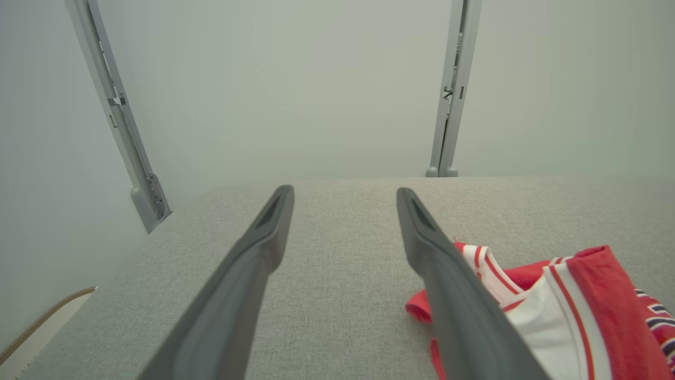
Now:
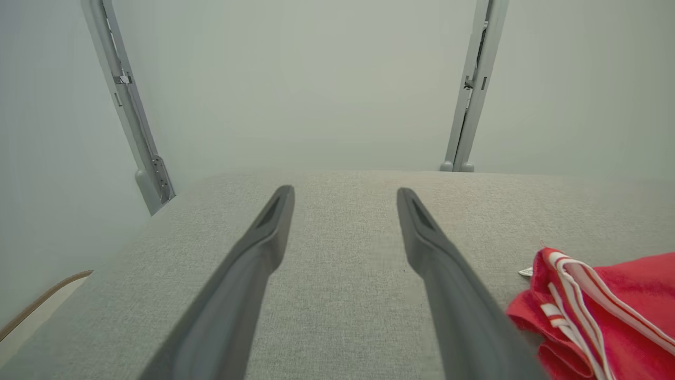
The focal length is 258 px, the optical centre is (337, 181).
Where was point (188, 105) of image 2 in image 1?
[181, 123]
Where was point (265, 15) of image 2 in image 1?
[253, 37]
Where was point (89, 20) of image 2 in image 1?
[84, 46]
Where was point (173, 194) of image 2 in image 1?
[168, 211]
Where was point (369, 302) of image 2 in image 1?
[355, 297]
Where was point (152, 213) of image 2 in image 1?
[149, 230]
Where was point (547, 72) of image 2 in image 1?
[519, 79]
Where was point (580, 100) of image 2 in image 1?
[552, 104]
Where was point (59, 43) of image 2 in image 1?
[56, 69]
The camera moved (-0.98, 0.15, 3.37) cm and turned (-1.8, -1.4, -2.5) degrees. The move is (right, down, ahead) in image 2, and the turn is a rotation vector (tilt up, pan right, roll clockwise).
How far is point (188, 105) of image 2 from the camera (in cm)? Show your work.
Match in image 1: (181, 123)
Lens distortion: small
With the camera's turn undone = (181, 123) rotated by (1.8, 1.4, 2.5) degrees = (191, 109)
Shift in y = 109 - 105 = 4 px, too small to triangulate
Depth by eye: about 78.2 cm
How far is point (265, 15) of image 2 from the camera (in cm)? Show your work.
Match in image 1: (253, 37)
Lens distortion: small
With the camera's turn undone = (253, 37) rotated by (1.8, 1.4, 2.5) degrees = (265, 24)
Shift in y = 24 - 15 = 9 px, too small to triangulate
Depth by eye: about 65.9 cm
